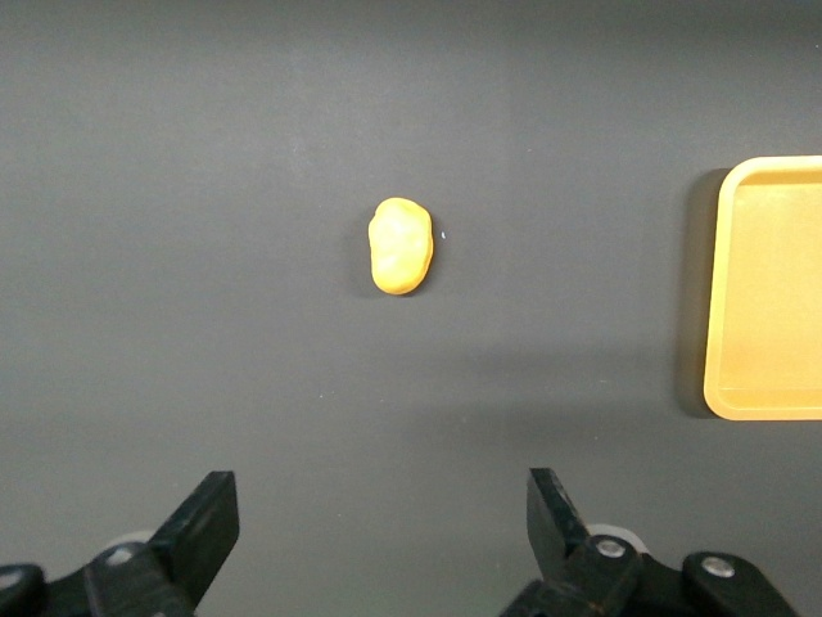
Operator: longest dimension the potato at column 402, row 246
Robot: Best guess, 93 mm.
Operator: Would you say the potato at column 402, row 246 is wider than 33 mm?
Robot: yes
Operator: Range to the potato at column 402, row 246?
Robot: 470 mm.
